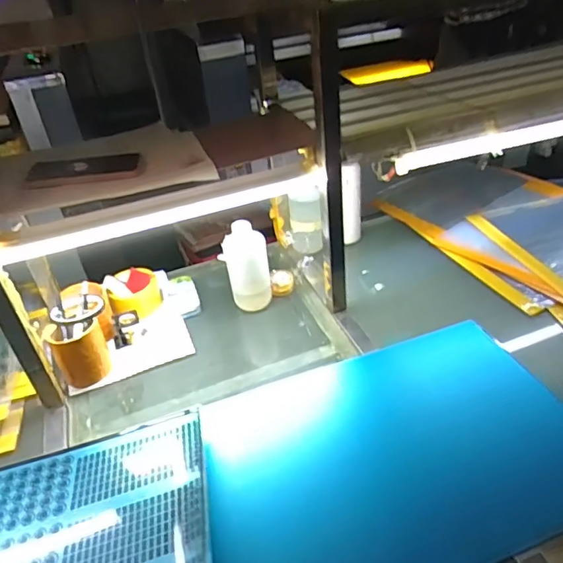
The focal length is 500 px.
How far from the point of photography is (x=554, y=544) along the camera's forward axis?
22.91 inches

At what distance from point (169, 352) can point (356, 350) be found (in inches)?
13.19

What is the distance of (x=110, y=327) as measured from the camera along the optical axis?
91.7cm

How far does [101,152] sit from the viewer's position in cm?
78.7

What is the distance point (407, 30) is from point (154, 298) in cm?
207.7

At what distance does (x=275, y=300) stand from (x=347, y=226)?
257mm

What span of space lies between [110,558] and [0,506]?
0.198m

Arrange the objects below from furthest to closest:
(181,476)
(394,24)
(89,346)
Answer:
(394,24), (89,346), (181,476)

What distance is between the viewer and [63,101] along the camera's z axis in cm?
163.8

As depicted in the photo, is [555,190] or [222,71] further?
[222,71]

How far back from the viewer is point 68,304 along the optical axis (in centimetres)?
84.8

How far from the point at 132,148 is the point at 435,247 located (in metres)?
0.673

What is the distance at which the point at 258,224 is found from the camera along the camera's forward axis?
1.745 m

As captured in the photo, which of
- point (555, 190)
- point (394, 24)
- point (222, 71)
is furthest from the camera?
point (394, 24)

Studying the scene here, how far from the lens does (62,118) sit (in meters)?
1.663

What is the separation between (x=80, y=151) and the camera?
78.2cm

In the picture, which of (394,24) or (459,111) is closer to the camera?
(459,111)

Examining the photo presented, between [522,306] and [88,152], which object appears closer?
[88,152]

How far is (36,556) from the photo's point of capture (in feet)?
1.958

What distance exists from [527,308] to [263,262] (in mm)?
487

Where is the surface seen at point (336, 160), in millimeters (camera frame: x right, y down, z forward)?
(84, -186, 775)

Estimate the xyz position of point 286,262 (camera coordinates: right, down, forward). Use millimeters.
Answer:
(11, -43, 1104)

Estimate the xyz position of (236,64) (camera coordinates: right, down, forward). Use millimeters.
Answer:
(-163, -780, 1803)
